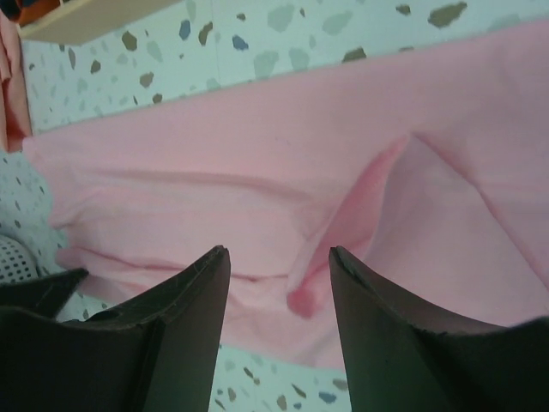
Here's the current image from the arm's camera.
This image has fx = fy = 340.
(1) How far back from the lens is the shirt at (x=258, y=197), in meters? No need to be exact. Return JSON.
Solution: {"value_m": 0.29}
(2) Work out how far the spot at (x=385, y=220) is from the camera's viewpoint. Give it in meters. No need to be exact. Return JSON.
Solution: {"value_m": 0.24}
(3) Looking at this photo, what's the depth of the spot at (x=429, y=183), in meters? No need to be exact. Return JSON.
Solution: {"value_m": 0.22}
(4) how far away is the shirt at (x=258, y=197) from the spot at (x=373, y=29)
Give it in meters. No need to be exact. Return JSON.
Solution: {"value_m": 0.15}
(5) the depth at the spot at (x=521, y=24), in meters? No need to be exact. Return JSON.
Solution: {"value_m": 0.17}
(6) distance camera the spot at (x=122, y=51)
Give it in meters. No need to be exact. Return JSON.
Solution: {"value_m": 0.32}
